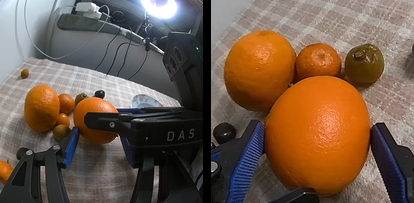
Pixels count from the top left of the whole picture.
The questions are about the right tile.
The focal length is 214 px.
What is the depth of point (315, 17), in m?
0.24
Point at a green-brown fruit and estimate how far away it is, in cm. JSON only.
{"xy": [364, 63], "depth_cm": 16.0}
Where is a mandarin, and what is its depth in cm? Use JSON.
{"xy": [318, 60], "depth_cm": 17.5}
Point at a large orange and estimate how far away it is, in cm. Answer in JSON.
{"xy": [317, 132], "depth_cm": 10.2}
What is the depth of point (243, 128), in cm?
20.8
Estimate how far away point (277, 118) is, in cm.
11.4
